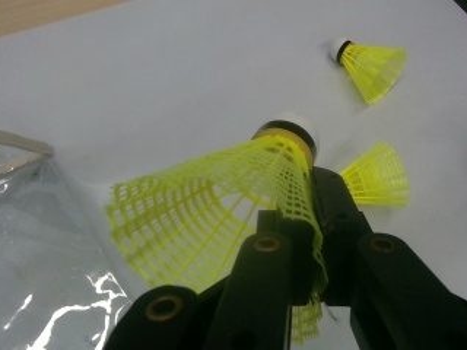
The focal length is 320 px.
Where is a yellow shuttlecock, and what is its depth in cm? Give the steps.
Position in the image: (372, 63)
Edges: (361, 96), (369, 47)
Size in pixels = sqrt((369 - 361)^2 + (96 - 47)^2) = 50 px
Real size: about 5.1 cm
Depth = focal length * real size / size in pixels = 320 * 5.1 / 50 = 32.6 cm
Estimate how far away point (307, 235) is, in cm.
8.2
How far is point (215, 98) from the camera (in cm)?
32.3
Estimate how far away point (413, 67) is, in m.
0.399
